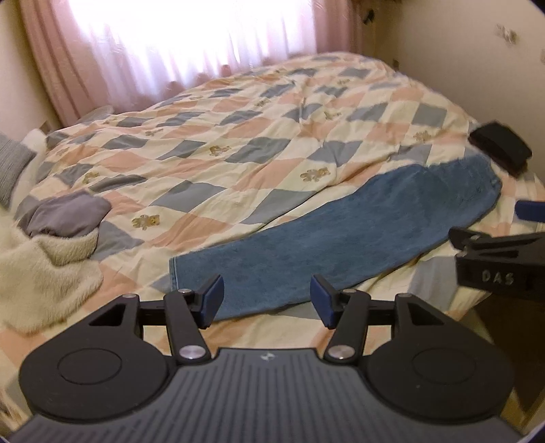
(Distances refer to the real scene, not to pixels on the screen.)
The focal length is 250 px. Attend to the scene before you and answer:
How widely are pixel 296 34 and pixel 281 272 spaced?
1.987 metres

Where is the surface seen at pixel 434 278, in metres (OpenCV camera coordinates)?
(0.335, 0.126, 0.414)

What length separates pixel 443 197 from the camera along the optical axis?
20.81 inches

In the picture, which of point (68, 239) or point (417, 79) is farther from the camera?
point (417, 79)

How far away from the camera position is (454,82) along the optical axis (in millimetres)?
1386

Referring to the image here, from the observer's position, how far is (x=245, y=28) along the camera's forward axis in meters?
1.507

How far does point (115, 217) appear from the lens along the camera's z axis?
1.972 ft

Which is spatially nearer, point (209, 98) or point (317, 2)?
point (209, 98)

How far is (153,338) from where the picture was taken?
1.347ft

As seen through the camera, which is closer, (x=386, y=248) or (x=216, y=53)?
(x=386, y=248)

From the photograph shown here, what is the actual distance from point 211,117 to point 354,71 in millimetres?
815

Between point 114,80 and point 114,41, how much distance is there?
0.319 meters

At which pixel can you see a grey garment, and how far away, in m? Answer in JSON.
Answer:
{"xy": [65, 215], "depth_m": 0.515}

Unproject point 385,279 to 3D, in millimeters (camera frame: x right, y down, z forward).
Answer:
(234, 127, 452)

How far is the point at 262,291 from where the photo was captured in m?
0.476

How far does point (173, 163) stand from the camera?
79.2 cm

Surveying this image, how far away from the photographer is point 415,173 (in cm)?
55.4

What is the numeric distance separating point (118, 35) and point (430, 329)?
2.035m

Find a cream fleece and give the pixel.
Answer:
[41,269]
